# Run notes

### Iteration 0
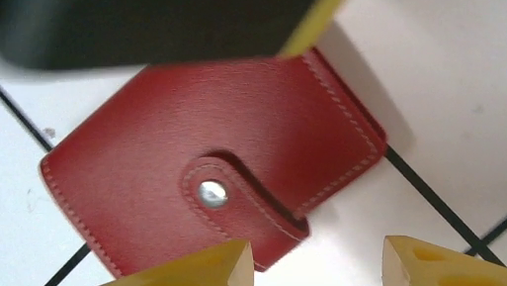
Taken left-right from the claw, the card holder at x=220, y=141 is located 1.2in to the left.
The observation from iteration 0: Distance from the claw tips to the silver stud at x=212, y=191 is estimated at 1.9in.
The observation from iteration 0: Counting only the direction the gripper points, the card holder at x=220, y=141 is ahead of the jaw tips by 1.7in.

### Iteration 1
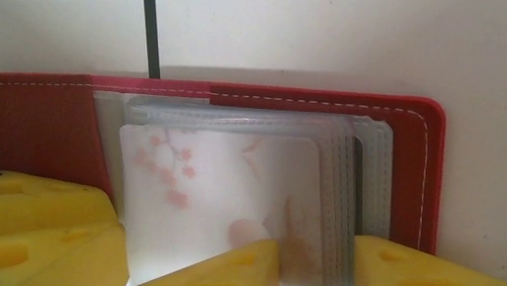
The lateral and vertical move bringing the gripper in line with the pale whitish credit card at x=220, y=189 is 0.9in to the left and 0.6in up.

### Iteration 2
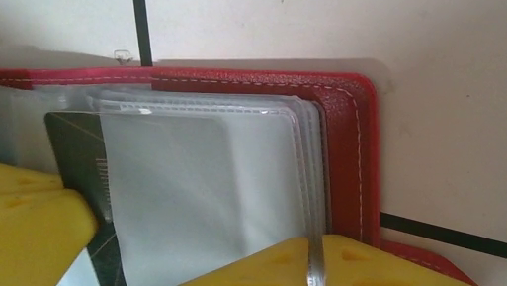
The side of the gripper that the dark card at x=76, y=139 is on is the left.
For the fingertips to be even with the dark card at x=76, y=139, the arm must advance 1.0in.

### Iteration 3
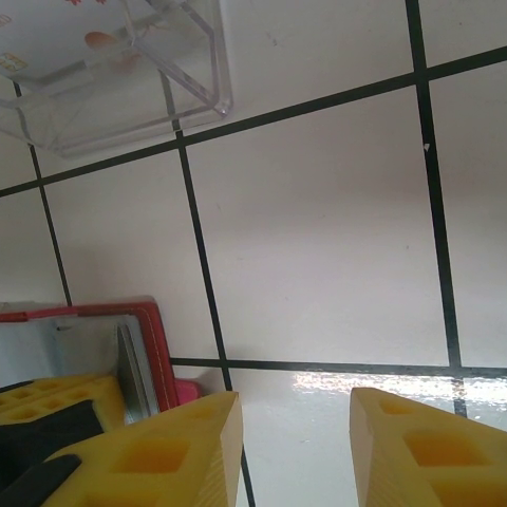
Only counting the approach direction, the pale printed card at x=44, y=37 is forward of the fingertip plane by 4.2in.
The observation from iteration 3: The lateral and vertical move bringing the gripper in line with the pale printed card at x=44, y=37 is 3.7in to the left and 3.0in up.

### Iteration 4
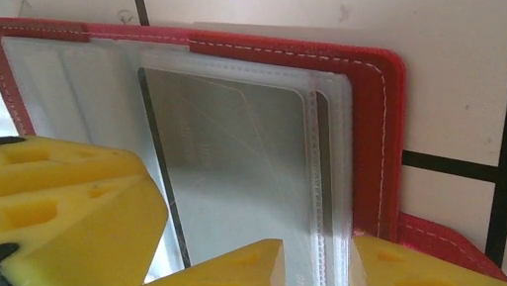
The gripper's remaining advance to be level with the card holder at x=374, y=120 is 0.4in.
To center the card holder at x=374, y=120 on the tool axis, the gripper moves 0.5in to the right and 1.3in up.
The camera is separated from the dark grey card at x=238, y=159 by 4.3in.

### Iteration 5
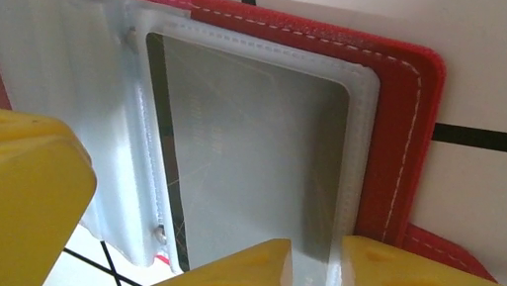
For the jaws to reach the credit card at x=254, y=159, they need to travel 0.6in to the left, 0.8in up and 0.4in forward.
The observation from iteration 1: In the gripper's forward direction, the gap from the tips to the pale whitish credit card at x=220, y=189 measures 0.3in.
